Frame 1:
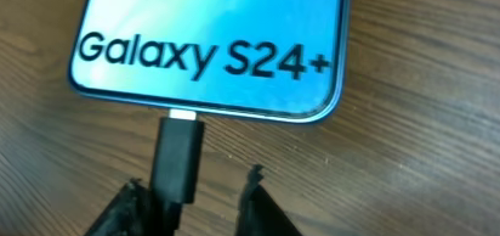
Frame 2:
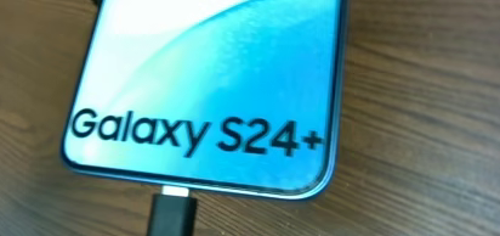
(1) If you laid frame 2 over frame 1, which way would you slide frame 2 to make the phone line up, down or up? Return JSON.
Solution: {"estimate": "up"}
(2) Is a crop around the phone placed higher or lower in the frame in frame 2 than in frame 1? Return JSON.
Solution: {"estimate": "lower"}
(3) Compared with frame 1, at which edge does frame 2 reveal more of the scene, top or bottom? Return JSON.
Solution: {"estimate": "top"}
